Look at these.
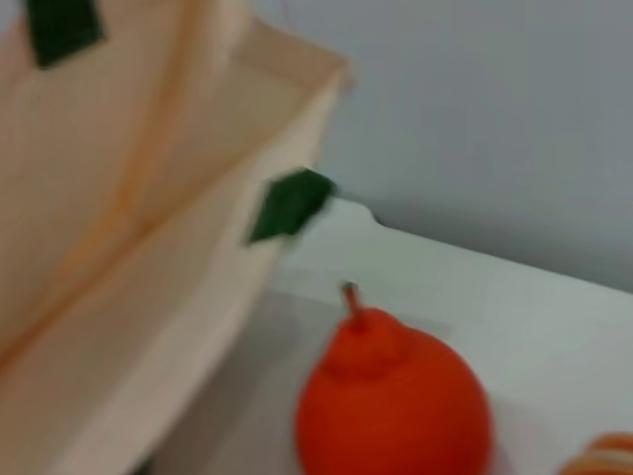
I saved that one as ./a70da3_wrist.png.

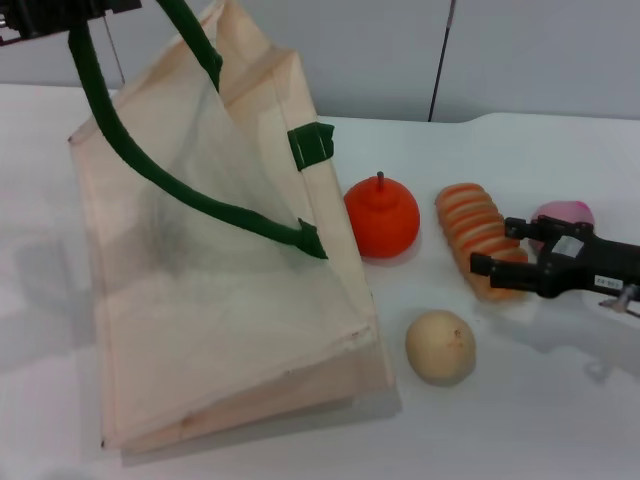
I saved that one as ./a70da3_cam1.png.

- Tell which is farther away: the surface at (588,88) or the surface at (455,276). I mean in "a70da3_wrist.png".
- The surface at (455,276).
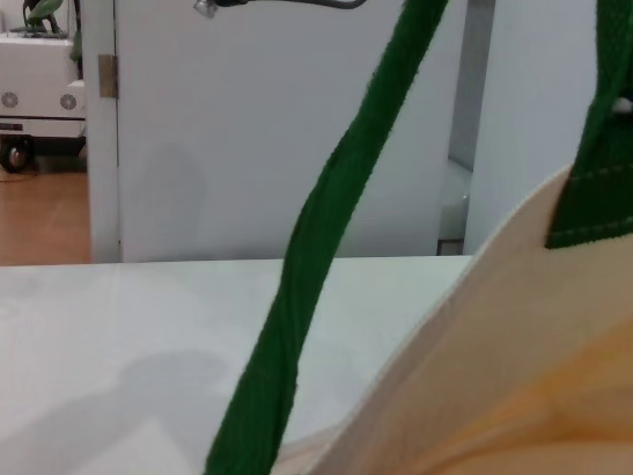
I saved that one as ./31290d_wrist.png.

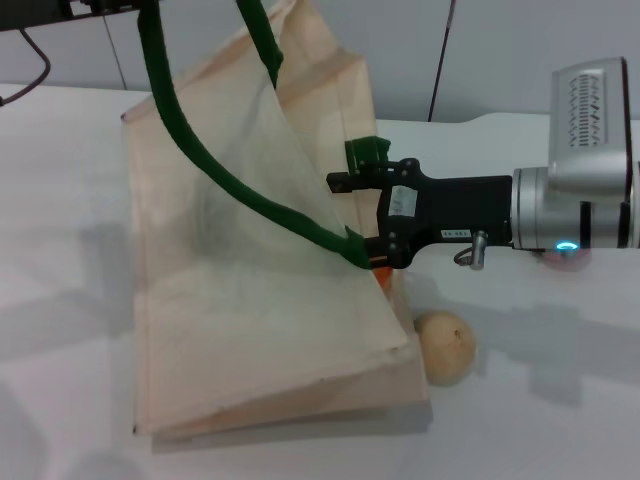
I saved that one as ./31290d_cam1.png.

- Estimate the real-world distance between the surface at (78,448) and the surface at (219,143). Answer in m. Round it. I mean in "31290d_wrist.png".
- 0.46 meters.
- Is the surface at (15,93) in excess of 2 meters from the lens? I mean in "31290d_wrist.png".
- Yes.
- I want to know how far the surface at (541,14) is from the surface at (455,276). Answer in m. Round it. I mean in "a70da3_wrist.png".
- 0.17 meters.
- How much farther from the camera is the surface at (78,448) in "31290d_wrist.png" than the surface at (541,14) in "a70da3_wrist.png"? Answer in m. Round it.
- 0.11 meters.
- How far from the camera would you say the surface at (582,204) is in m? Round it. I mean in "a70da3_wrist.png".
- 0.44 meters.
